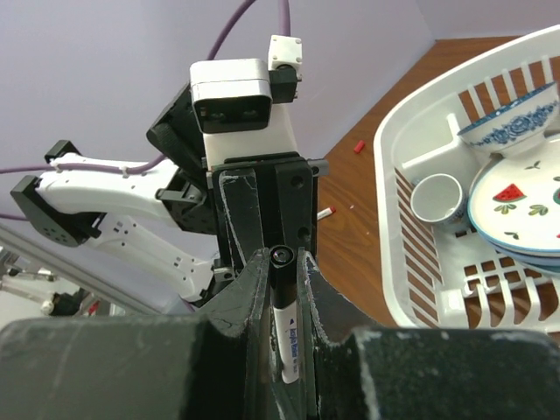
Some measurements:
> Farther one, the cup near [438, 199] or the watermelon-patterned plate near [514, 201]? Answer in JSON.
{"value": "cup"}
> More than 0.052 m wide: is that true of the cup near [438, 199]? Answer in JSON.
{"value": true}
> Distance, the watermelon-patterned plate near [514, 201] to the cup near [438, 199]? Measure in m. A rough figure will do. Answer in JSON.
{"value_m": 0.09}
